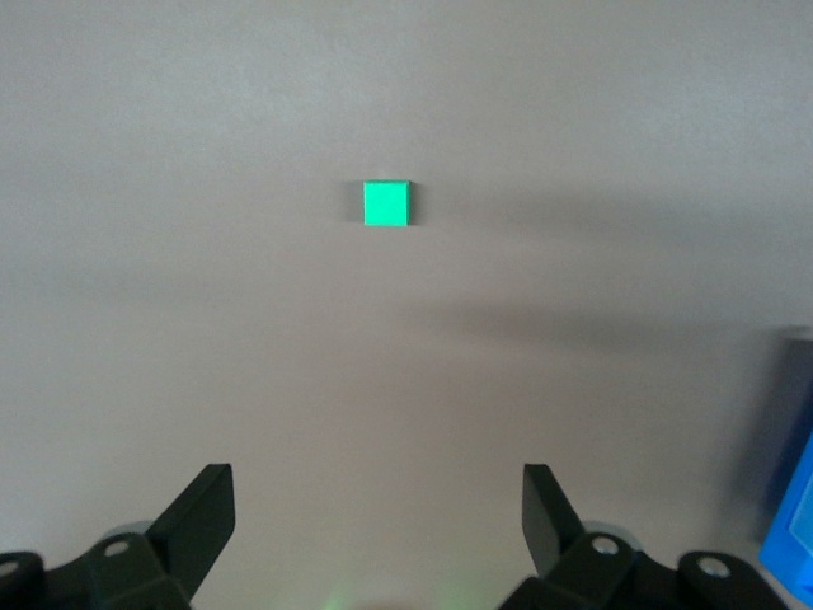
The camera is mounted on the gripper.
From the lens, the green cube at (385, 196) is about 389 mm away.
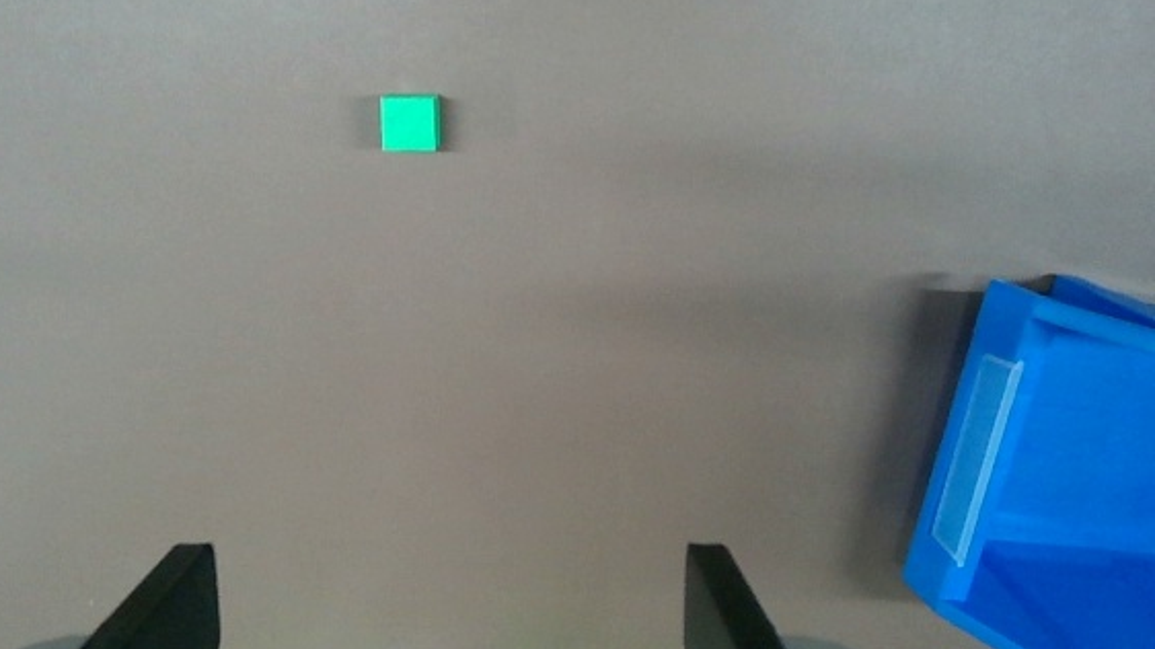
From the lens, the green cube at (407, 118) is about 510 mm away.
